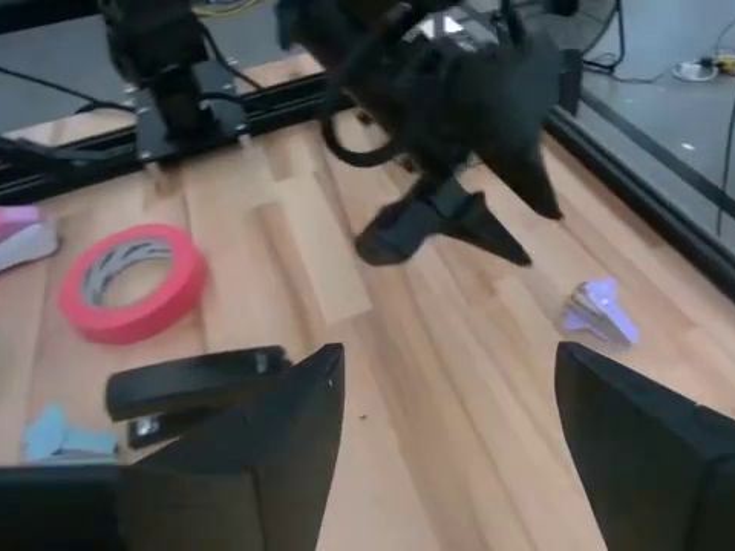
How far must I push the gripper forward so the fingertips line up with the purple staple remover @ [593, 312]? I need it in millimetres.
235 millimetres
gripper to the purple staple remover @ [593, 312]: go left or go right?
right
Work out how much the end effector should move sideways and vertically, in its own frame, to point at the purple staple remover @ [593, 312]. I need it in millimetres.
right: 124 millimetres / down: 95 millimetres
